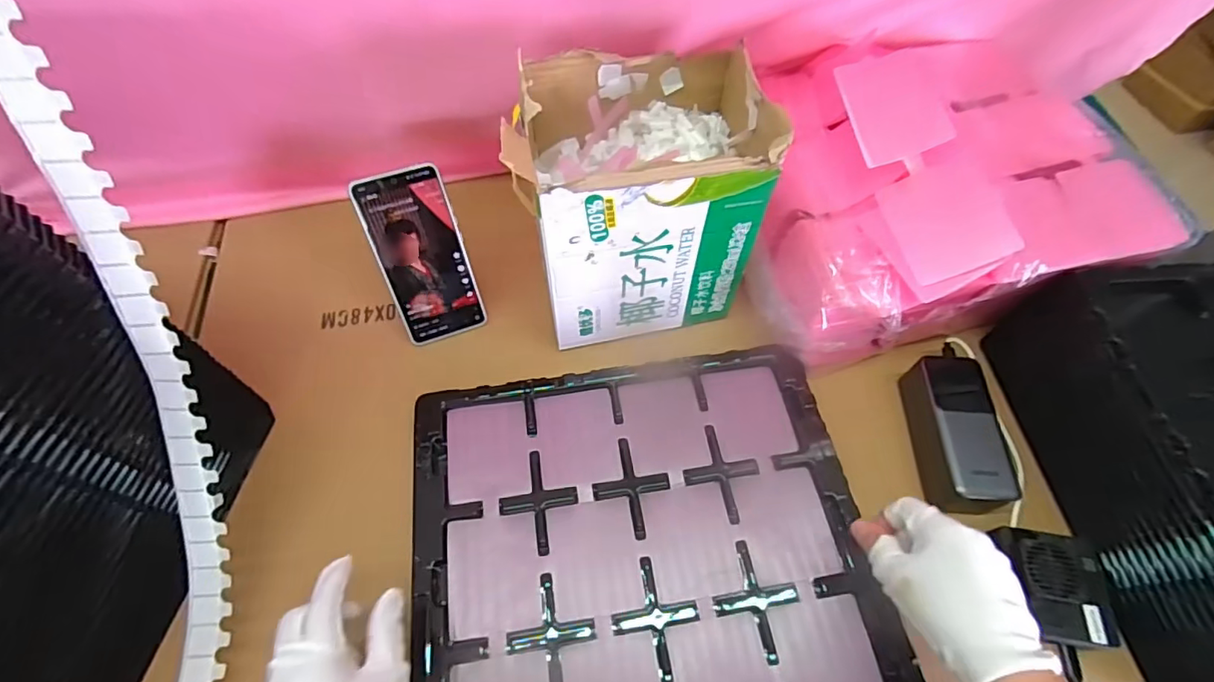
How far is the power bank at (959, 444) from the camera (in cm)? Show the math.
Edges: (938, 355), (977, 514)
Actual size parallel to the image plane ≈ 14.4 cm
Apparent size = √((977 - 938)² + (514 - 355)²) = 164 px
Focal length ≈ 550 px
Distance = focal length · actual size / apparent size = 550 · 14.4 / 164 = 48.3 cm
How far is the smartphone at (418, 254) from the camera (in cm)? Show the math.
Edges: (390, 172), (445, 338)
Actual size parallel to the image plane ≈ 16.4 cm
Apparent size = √((445 - 390)² + (338 - 172)²) = 175 px
Distance = focal length · actual size / apparent size = 550 · 16.4 / 175 = 51.5 cm
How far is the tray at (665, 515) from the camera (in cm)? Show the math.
Edges: (410, 643), (911, 643)
Actual size parallel to the image plane ≈ 41.2 cm
Apparent size = 911 - 410 = 501 px
Distance = focal length · actual size / apparent size = 550 · 41.2 / 501 = 45.2 cm
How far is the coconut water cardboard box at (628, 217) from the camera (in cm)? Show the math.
Edges: (595, 51), (595, 344)
Actual size parallel to the image plane ≈ 26.5 cm
Apparent size = 344 - 51 = 293 px
Distance = focal length · actual size / apparent size = 550 · 26.5 / 293 = 49.7 cm
